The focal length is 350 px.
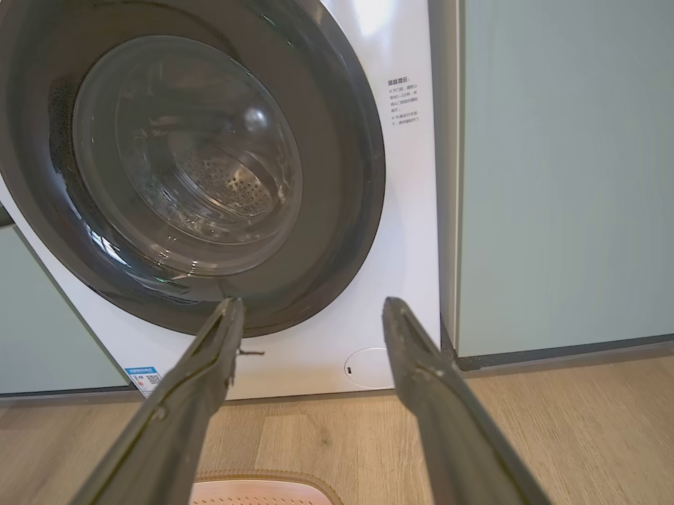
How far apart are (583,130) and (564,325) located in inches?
12.48

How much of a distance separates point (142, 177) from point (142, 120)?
0.080 meters

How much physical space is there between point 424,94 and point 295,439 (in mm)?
591

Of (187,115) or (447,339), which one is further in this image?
(447,339)

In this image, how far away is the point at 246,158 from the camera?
44.4 centimetres

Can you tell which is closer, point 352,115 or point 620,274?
point 352,115

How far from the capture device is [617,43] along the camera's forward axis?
14.98 inches

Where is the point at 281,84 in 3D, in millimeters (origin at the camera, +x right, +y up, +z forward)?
(-59, 181, 366)

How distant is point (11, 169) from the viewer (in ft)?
1.310

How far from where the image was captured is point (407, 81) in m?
0.380

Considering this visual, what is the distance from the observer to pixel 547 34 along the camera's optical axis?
14.75 inches

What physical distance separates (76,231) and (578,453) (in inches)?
31.86

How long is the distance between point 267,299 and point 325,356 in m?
0.175

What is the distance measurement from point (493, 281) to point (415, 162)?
236mm

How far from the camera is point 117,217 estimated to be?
47.7 centimetres

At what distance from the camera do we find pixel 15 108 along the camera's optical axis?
0.365 meters

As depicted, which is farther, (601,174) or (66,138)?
(601,174)

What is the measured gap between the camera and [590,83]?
15.80 inches

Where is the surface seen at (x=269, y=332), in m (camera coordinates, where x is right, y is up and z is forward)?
(-0.103, -0.120, 0.517)

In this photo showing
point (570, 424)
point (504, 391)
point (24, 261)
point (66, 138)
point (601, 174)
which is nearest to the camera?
point (66, 138)

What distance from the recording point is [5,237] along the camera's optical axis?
49.6 cm

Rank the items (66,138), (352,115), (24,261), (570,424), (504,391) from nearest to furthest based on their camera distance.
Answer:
(352,115) < (66,138) < (24,261) < (570,424) < (504,391)

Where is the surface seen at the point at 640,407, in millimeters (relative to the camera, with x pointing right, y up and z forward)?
(492, -251, 581)
